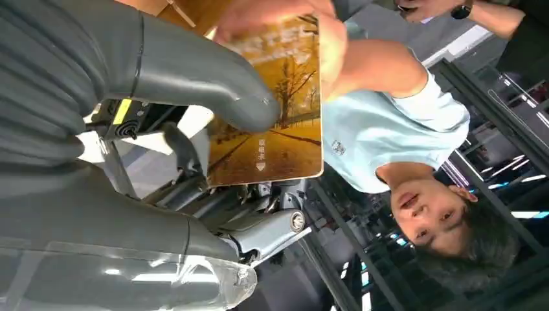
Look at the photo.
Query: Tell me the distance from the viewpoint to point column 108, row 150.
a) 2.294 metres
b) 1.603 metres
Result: b
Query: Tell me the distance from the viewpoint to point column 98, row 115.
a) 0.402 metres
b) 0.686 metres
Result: a
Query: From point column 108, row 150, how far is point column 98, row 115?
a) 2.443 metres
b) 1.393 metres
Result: b
